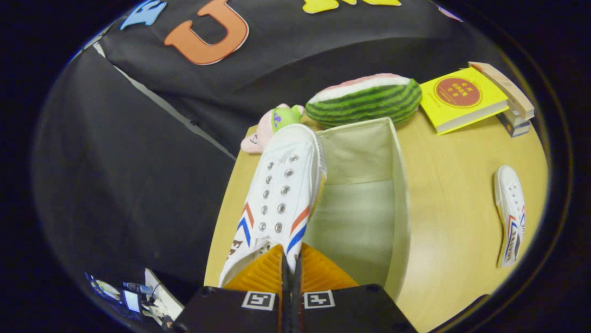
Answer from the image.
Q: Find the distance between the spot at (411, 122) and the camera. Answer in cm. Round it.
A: 36
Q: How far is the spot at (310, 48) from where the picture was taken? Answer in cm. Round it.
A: 45
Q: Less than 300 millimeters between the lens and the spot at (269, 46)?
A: no
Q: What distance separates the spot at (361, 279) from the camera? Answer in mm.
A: 213
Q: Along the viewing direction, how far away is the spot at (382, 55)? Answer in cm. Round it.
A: 41
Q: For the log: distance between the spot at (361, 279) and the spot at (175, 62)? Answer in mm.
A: 999
